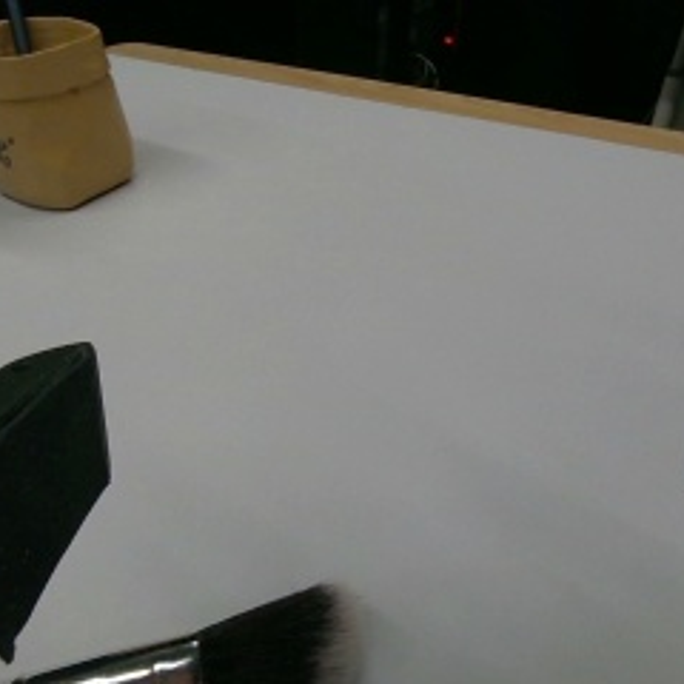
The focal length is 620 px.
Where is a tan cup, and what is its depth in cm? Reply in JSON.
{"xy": [44, 121], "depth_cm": 29.3}
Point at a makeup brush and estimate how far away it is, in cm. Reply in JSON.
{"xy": [283, 645], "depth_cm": 13.0}
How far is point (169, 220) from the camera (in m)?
0.309
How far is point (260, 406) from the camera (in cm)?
20.6
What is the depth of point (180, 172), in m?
0.355
